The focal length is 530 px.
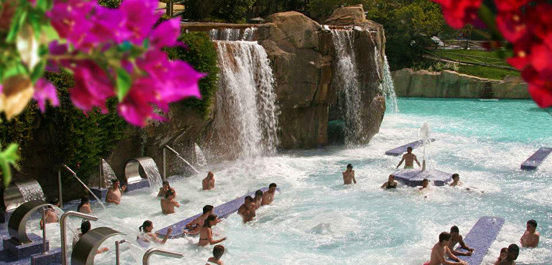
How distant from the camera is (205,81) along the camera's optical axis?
13.5 metres

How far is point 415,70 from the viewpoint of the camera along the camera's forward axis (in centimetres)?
3859

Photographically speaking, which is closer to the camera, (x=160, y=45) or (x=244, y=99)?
(x=160, y=45)

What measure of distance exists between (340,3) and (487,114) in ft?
53.5

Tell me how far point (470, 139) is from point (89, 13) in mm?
20583

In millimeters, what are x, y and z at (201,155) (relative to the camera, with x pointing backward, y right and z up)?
(-14484, -2044, -627)

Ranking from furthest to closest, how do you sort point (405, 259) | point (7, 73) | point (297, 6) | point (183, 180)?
point (297, 6) → point (183, 180) → point (405, 259) → point (7, 73)

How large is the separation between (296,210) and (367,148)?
8.62 m

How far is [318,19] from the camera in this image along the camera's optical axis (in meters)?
40.9

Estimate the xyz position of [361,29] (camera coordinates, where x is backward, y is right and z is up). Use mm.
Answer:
(-18891, 3054, 3698)

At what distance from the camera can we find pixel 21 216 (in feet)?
24.0

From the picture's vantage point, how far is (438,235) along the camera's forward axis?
9312 mm

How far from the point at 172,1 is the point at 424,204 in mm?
19730

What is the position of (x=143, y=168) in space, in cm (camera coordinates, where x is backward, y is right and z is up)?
(-1251, -316, -85)

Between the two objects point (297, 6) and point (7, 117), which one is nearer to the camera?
point (7, 117)

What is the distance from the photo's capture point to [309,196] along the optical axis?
1193 cm

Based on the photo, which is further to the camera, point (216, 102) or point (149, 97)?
point (216, 102)

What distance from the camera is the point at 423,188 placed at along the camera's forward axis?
40.3 feet

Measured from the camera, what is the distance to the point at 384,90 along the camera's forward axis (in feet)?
69.7

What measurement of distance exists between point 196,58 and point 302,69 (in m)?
4.59

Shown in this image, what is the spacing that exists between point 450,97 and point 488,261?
30.5 metres

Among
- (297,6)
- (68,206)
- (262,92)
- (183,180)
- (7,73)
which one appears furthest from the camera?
(297,6)

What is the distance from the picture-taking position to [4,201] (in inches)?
380
